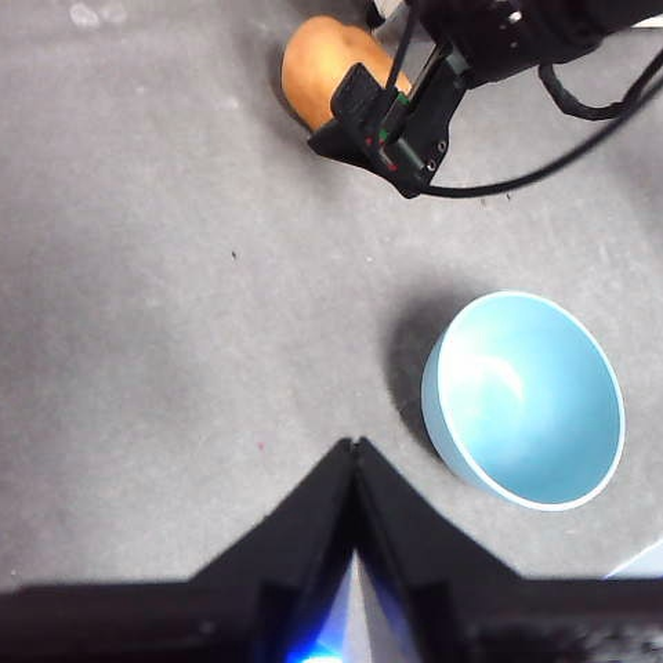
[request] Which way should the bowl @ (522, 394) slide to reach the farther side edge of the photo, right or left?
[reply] left
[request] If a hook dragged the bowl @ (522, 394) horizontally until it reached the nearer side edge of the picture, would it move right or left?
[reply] right
